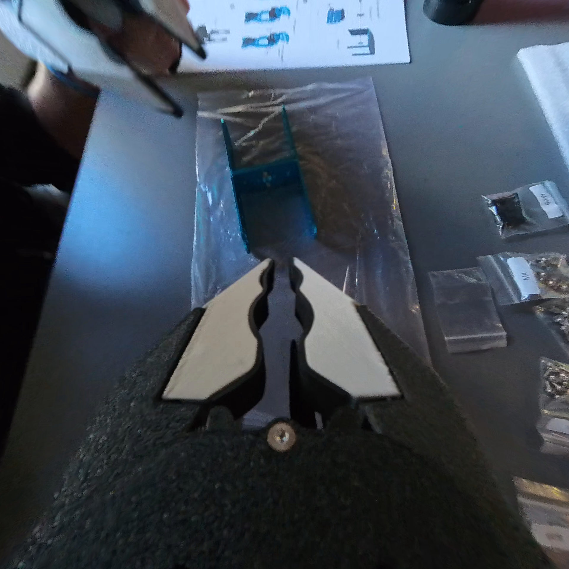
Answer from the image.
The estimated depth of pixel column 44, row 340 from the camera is 191 millimeters.
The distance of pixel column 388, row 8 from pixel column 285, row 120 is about 203 millimeters.
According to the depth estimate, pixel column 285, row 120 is 206 millimeters from the camera.
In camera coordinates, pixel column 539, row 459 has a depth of 149 millimeters.
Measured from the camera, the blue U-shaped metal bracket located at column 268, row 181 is 205 millimeters away.
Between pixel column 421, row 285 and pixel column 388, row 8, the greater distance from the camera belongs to pixel column 388, row 8.
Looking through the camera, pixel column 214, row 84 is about 253 millimeters away.
